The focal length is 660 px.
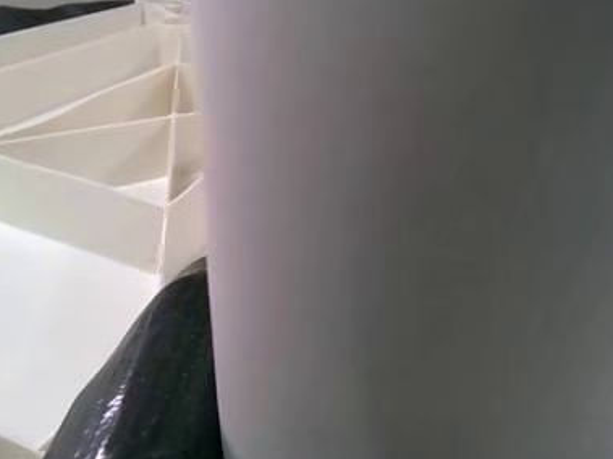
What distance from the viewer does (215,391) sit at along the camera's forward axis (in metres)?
0.063

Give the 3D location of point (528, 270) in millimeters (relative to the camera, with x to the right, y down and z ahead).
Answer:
(18, 3, 52)

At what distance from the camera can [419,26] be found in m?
0.044

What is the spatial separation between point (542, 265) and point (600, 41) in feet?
0.058

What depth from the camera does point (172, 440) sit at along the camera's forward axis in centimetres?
5.7

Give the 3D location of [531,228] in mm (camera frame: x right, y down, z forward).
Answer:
(17, 0, 50)

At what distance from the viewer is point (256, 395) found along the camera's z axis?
56mm

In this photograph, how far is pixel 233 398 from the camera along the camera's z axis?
0.059 m

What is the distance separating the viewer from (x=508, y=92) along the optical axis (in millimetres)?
45

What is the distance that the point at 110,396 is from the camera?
0.061 m

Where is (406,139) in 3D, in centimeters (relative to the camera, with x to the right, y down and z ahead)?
(0.7, -0.7, 4.8)

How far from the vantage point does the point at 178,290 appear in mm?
73

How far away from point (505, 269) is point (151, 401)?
0.033m

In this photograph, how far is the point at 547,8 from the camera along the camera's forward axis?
42 mm
